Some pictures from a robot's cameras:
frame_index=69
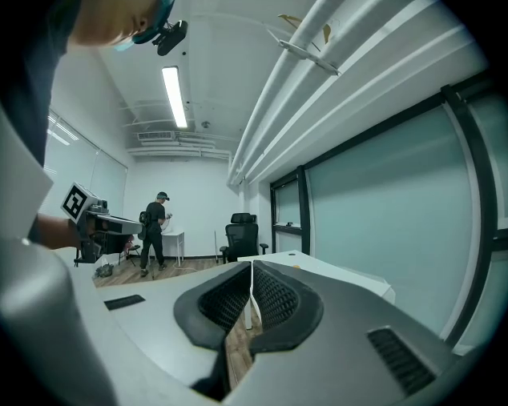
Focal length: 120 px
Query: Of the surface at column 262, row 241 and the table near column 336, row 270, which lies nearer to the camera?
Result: table near column 336, row 270
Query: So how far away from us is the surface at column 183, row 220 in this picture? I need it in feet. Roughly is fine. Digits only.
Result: 9
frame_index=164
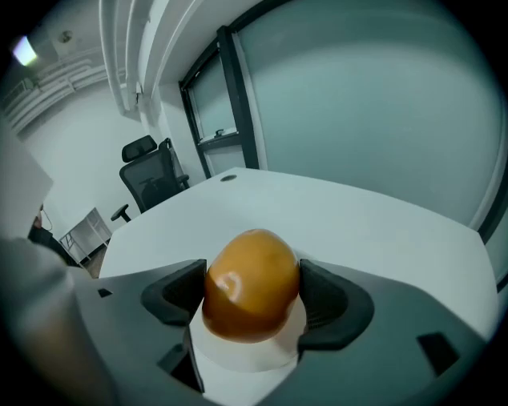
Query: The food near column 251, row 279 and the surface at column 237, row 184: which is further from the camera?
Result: surface at column 237, row 184
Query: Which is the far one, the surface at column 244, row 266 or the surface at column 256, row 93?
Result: surface at column 256, row 93
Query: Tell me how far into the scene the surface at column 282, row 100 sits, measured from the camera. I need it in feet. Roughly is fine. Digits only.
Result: 2
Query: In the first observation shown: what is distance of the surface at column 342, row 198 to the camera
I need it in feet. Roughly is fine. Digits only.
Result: 4
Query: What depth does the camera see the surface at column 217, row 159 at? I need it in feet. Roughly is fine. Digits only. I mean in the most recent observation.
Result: 5
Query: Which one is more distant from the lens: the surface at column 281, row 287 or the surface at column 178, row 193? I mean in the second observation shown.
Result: surface at column 178, row 193
